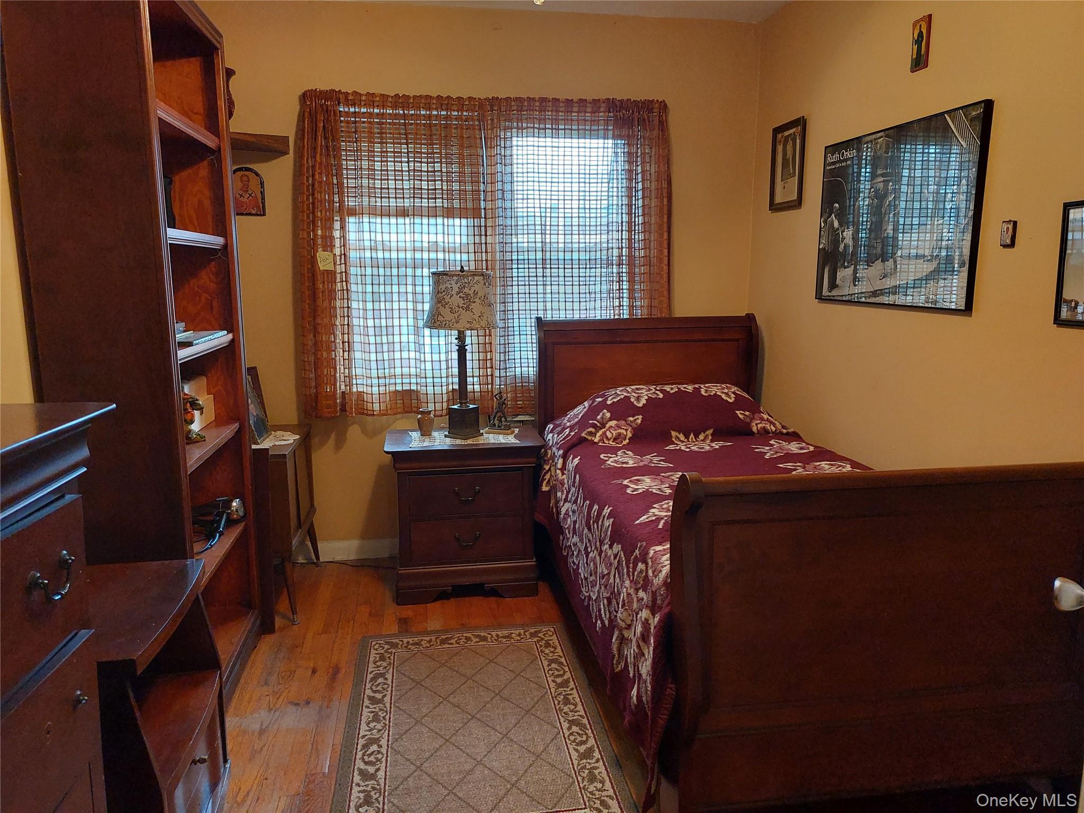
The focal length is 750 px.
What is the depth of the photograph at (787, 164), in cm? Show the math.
Edge pixels: (789, 120), (785, 211)
True size ≈ 39.1 cm
Size in the image = √((789 − 785)² + (211 − 120)²) = 91 px
Depth = focal length × true size ÷ size in the image = 750 × 39.1 ÷ 91 = 322.3 cm
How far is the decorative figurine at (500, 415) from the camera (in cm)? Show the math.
Edge pixels: (498, 391), (508, 433)
True size ≈ 18.5 cm
Size in the image = √((508 − 498)² + (433 − 391)²) = 43 px
Depth = focal length × true size ÷ size in the image = 750 × 18.5 ÷ 43 = 322.7 cm
